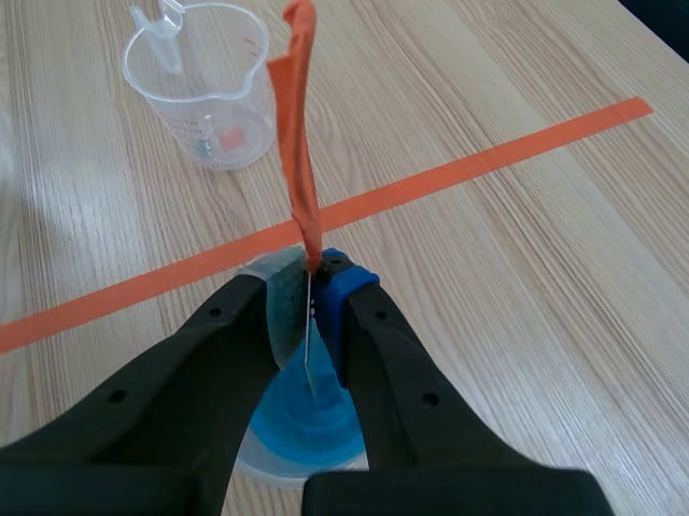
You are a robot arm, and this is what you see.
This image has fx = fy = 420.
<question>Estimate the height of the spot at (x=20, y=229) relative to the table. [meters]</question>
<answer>Around 0.000 m</answer>
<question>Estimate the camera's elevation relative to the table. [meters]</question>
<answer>Around 0.268 m</answer>
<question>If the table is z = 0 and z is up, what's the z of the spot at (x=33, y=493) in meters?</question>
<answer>Around 0.219 m</answer>
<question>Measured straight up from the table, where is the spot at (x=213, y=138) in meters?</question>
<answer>Around 0.047 m</answer>
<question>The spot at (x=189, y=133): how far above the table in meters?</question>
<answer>Around 0.055 m</answer>
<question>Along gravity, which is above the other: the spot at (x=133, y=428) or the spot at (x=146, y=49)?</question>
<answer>The spot at (x=133, y=428)</answer>
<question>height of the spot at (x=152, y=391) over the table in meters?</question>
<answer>Around 0.202 m</answer>
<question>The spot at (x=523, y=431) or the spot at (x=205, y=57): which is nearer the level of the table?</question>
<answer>The spot at (x=523, y=431)</answer>
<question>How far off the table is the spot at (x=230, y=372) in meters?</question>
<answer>Around 0.180 m</answer>
